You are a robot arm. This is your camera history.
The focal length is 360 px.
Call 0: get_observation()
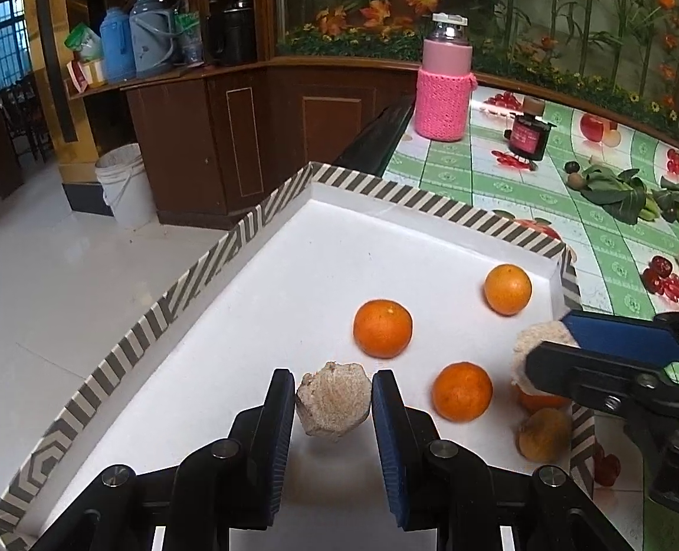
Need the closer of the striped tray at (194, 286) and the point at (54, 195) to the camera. the striped tray at (194, 286)
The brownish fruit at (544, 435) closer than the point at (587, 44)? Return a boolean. true
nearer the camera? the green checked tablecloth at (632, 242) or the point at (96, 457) the point at (96, 457)
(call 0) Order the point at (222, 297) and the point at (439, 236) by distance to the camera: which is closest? the point at (222, 297)
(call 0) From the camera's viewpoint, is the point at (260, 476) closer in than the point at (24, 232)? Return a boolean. true
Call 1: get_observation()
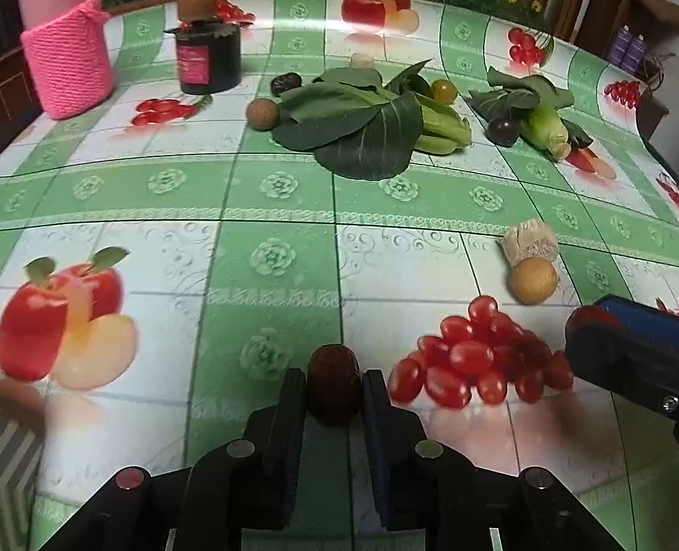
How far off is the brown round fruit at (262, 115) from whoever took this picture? around 22.2 cm
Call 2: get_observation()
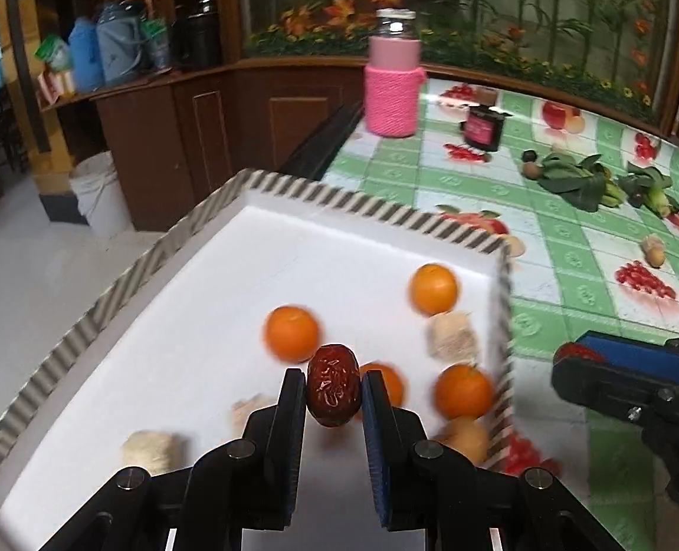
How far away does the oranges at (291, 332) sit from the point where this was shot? around 18.8 cm
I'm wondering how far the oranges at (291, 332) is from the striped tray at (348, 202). around 13.3 cm
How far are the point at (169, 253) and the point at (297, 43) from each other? around 125.3 cm
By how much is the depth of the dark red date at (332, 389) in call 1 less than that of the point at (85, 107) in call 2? 126.6 cm
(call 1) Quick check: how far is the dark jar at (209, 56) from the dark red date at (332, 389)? around 27.0 cm
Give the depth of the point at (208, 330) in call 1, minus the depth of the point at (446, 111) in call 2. -43.6 cm
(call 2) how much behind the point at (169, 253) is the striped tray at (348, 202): around 5.3 cm
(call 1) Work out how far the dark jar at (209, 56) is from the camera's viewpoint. around 24.1 cm
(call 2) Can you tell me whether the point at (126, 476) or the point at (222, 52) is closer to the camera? the point at (126, 476)
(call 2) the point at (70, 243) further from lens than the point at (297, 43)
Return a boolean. true
